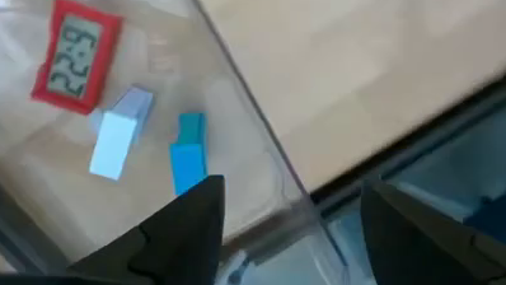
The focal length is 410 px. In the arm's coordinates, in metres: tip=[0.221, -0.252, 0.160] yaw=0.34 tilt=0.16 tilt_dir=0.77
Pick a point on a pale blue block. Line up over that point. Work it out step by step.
Pale blue block: pixel (118, 131)
Spot straight below the gripper: (231, 81)
Gap right in the image ≈ -0.063 m
Gap up in the image ≈ -0.012 m
Image right, in the arm's axes = (cos(yaw), sin(yaw)) = (cos(0.34), sin(0.34)) = (0.943, 0.333)
Image up, in the arm's axes = (-sin(yaw), cos(yaw)) = (-0.333, 0.943)
Move = gap right · image right + gap up · image up = -0.063 · (0.943, 0.333) + (-0.012) · (-0.333, 0.943) = (-0.055, -0.032) m
Goal = tip + move = (0.221, -0.252) + (-0.055, -0.032) = (0.166, -0.284) m
Length of the move = √((-0.055)² + (-0.032)²) = 0.064 m
Lined up to begin with (within 0.02 m)? 0.064 ≥ 0.02, so no
